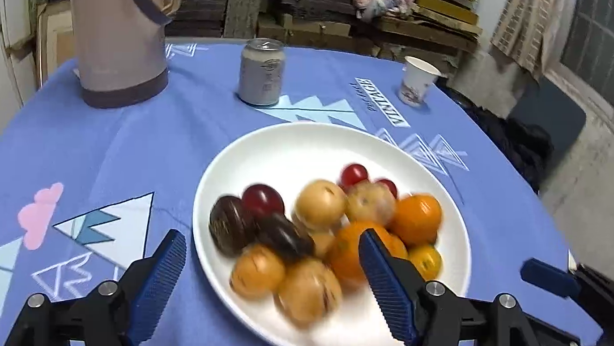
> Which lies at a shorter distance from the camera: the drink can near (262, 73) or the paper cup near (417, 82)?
the drink can
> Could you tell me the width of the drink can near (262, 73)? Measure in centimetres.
6cm
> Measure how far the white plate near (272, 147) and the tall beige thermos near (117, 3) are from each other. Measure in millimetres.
278mm
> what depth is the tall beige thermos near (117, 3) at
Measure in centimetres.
28cm
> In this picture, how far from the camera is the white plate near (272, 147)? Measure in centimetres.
30cm
